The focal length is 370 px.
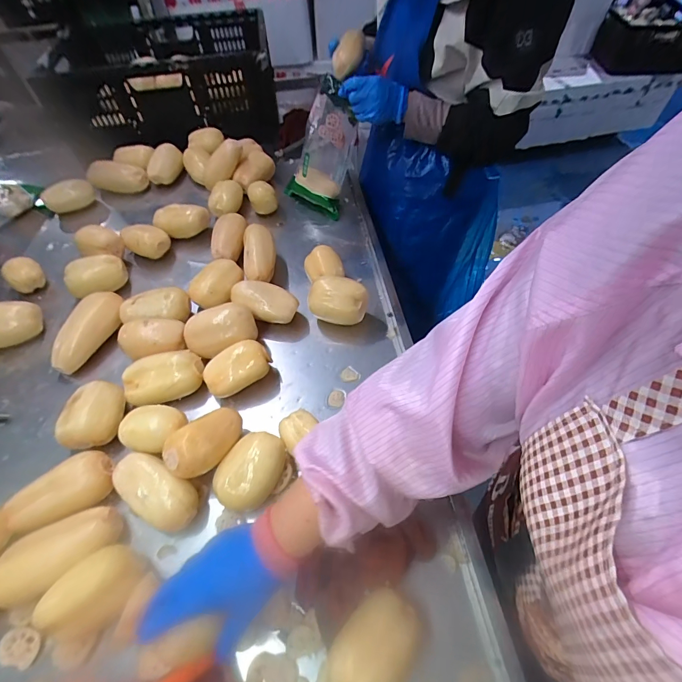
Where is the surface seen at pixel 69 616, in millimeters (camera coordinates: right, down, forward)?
(-298, 302, 407)

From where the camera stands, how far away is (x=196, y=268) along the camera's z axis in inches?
33.81

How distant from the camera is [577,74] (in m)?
1.80

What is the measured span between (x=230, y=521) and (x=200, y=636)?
0.14m

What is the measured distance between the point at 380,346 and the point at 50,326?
638 millimetres

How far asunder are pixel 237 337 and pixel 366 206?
0.47 m

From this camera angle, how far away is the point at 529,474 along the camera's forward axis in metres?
0.28

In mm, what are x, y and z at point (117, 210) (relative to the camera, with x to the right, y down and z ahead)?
(-573, -335, 951)

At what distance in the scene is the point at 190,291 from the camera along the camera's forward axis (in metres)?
0.70

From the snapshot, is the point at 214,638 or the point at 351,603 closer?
the point at 214,638

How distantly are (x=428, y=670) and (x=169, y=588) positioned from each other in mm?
301

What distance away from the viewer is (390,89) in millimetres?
715

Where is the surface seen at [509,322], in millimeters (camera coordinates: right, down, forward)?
(124, -14, 273)

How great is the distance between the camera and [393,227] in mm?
890

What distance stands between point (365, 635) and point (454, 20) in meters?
0.88

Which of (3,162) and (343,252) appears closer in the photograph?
(343,252)

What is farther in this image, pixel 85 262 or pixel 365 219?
pixel 365 219

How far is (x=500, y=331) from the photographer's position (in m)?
0.28

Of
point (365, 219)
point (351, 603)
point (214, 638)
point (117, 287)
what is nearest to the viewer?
point (214, 638)

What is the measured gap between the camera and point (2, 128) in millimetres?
1056

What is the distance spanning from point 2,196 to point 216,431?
82.7cm

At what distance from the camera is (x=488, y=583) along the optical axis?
464 millimetres

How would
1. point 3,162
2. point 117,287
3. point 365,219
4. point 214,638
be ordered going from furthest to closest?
point 3,162, point 365,219, point 117,287, point 214,638
